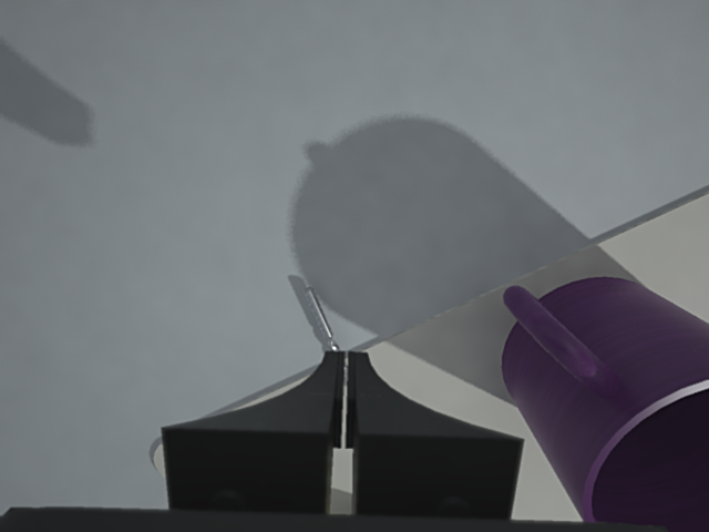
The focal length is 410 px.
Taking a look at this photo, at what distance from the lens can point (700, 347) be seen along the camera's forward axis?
0.446ft

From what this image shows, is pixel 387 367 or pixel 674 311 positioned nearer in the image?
pixel 674 311

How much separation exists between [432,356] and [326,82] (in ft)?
0.458

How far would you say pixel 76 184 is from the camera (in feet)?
0.596

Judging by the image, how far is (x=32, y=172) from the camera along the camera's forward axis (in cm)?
18.0

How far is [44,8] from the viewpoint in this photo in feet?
0.521

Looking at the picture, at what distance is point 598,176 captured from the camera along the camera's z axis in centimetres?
18.3

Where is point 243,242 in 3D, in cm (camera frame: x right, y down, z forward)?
(-5.2, -1.1, 19.1)

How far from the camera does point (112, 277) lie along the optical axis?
0.646 ft

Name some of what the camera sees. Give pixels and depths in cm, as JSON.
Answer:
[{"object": "mug", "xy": [641, 382], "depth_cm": 13.3}]

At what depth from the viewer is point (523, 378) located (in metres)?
0.185

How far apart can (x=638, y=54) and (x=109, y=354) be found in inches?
11.02

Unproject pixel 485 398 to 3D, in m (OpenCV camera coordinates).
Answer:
(0.071, 0.071, 0.220)

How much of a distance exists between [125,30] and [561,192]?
0.195 metres

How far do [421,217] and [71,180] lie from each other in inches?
6.21

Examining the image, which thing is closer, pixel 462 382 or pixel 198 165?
pixel 198 165

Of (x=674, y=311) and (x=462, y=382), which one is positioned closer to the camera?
(x=674, y=311)

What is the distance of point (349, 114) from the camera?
0.173m
